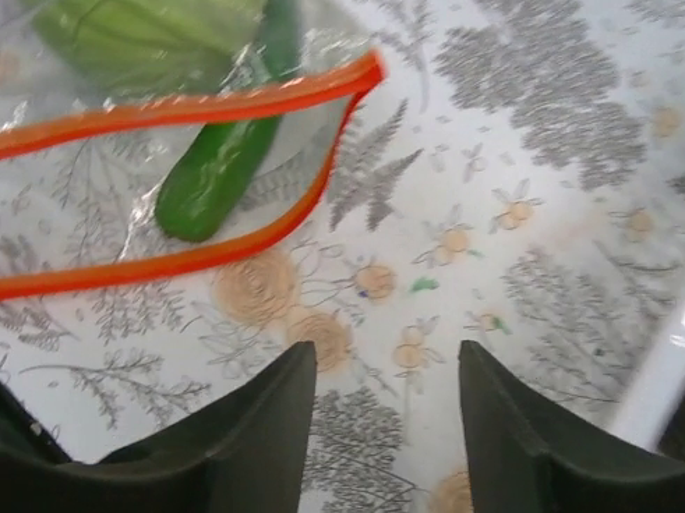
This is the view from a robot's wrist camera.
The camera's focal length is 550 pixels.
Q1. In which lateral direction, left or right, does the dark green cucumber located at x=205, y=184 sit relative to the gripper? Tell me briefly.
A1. Left, that's it.

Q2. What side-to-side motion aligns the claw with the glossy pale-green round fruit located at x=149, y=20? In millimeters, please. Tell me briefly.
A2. Should be 95 mm left.

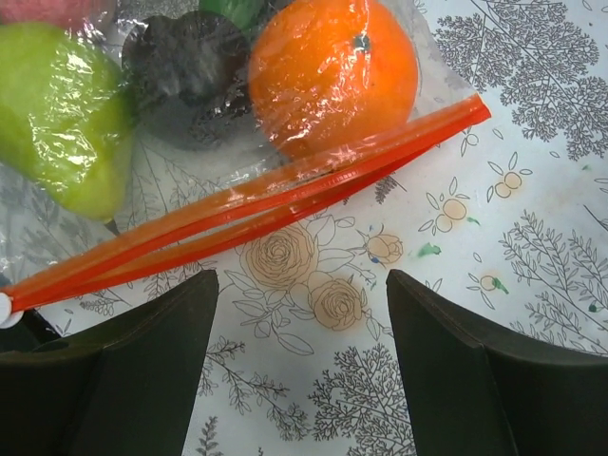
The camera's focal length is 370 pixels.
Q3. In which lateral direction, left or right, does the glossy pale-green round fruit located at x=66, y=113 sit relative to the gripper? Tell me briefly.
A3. Left, that's it.

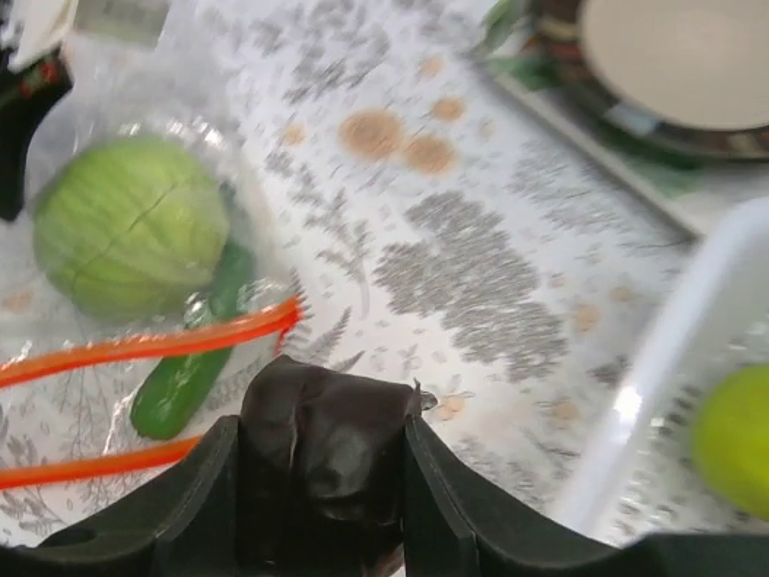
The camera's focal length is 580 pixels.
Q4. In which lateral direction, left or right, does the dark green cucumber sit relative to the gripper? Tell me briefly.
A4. Left, that's it.

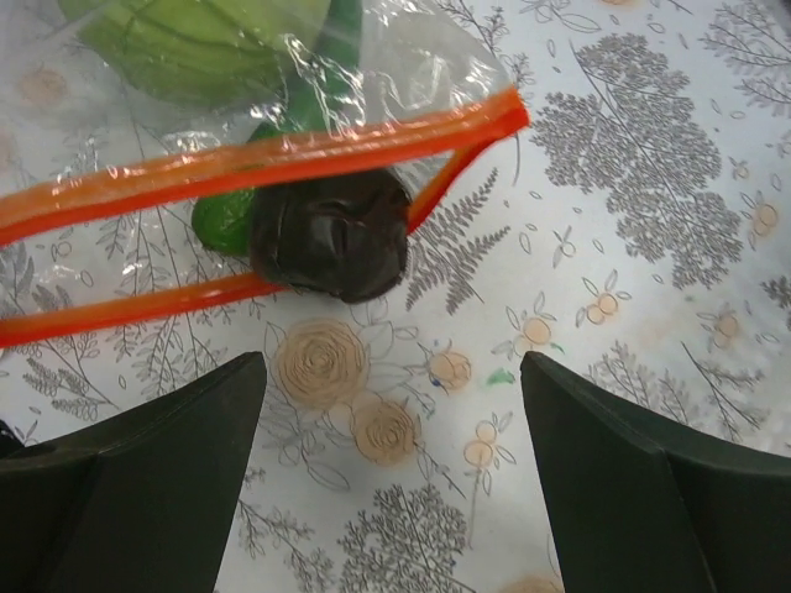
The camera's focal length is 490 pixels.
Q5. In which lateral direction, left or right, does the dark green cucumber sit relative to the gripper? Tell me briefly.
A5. Left, that's it.

